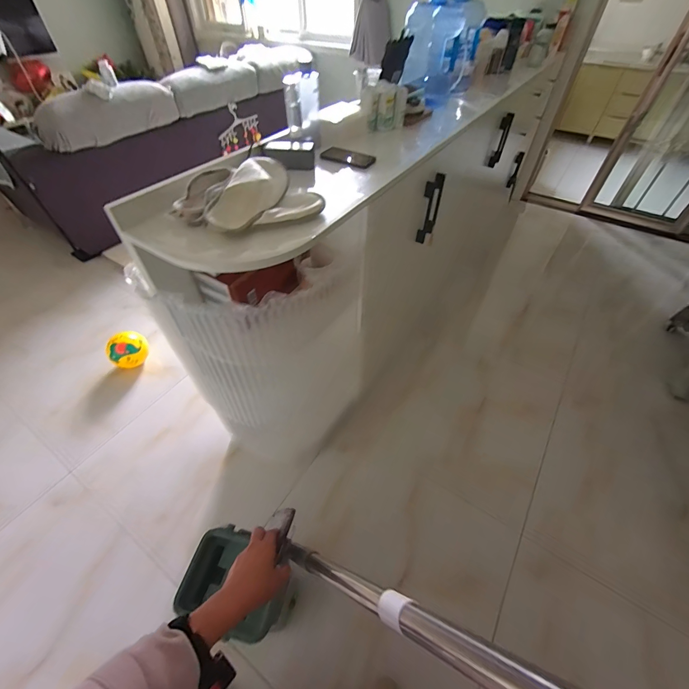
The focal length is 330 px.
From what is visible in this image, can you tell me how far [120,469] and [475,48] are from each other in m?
2.162

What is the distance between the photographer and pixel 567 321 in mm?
2009

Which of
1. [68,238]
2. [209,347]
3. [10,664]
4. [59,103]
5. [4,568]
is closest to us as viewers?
[209,347]

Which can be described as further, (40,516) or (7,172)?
(7,172)

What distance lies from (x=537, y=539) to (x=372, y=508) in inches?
23.24

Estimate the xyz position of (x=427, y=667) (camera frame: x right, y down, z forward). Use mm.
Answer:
(242, 945, 967)

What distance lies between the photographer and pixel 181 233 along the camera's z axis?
2.292 ft

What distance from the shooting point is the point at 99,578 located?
3.480ft

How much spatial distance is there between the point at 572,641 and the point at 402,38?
1.971 m

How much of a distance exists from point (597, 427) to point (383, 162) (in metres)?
1.379

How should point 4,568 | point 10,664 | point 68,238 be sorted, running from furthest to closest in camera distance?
point 68,238
point 4,568
point 10,664

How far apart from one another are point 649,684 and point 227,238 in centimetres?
159.9

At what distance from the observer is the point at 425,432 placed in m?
1.355

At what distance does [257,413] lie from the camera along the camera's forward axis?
1.028 m

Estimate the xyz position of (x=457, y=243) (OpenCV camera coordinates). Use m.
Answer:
(0.810, -0.722, 2.360)

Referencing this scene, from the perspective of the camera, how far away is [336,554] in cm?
115.6

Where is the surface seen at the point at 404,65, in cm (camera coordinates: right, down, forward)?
(20.9, -97.2, 115.0)

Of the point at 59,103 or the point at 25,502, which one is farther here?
the point at 59,103

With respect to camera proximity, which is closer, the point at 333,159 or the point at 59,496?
the point at 333,159

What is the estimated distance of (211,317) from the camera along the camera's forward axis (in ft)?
2.326

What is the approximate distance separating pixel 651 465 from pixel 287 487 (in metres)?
1.402

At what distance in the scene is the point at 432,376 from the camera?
5.933ft

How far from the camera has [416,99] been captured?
1080 mm
